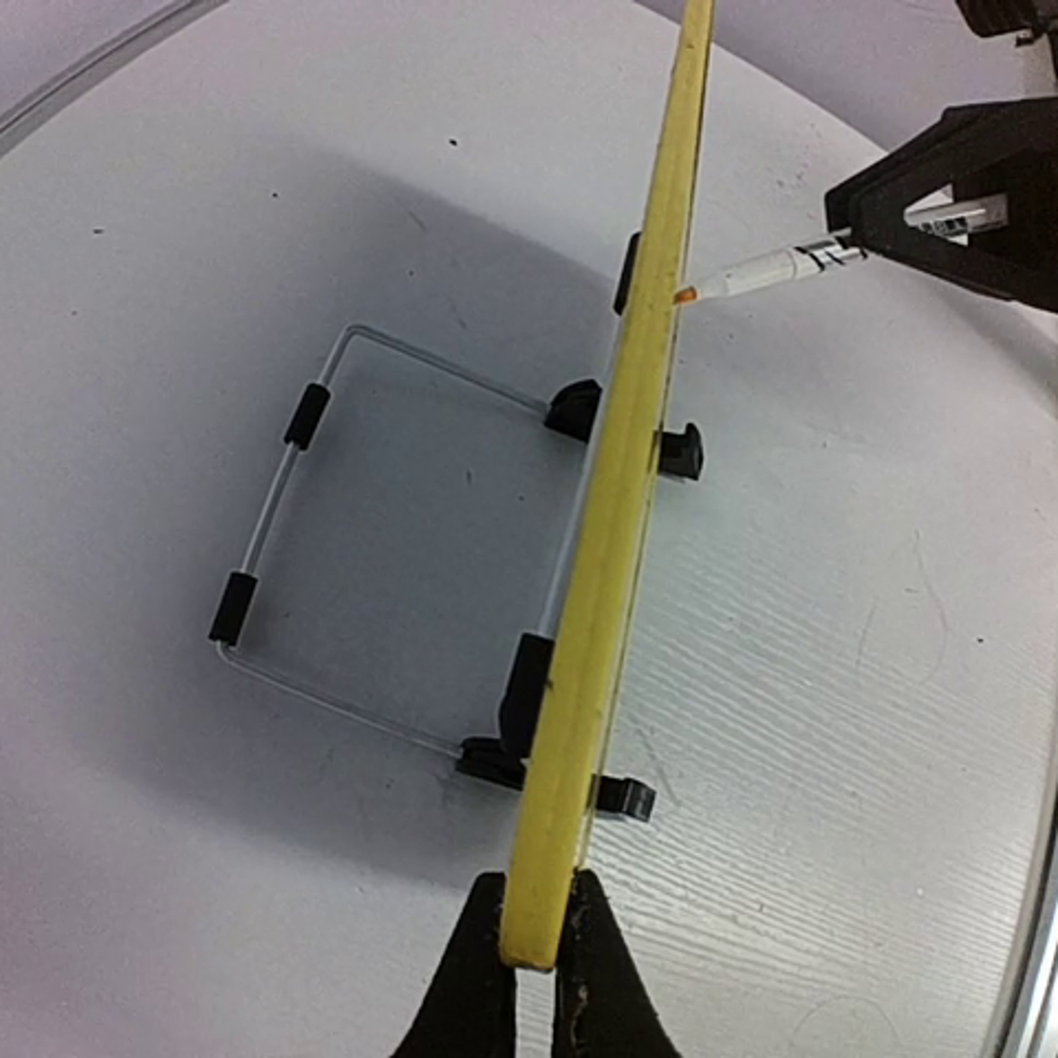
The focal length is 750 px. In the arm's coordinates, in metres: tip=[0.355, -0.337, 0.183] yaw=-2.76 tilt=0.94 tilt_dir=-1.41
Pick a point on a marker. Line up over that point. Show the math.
Marker: pixel (981, 214)
Going straight down, the gripper lands at: (408, 875)
Gap right in the image ≈ 0.137 m
Gap up in the image ≈ 0.173 m
Image right, in the arm's axes = (cos(yaw), sin(yaw)) = (cos(-2.76), sin(-2.76)) = (-0.928, -0.372)
Image up, in the arm's axes = (-sin(yaw), cos(yaw)) = (0.372, -0.928)
Move = gap right · image right + gap up · image up = 0.137 · (-0.928, -0.372) + 0.173 · (0.372, -0.928) = (-0.063, -0.212) m
Goal = tip + move = (0.355, -0.337) + (-0.063, -0.212) = (0.292, -0.549) m
Length of the move = √((-0.063)² + (-0.212)²) = 0.221 m
Lined up before moving (within 0.02 m)? 0.221 ≥ 0.02, so no
